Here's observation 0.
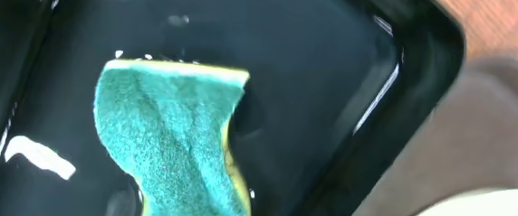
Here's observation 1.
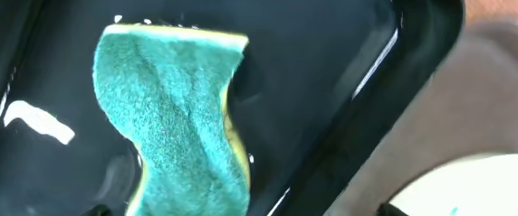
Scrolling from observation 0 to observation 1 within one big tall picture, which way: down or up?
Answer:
down
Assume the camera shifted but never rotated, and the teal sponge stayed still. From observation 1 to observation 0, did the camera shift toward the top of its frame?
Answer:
yes
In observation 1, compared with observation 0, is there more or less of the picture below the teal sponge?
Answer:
more
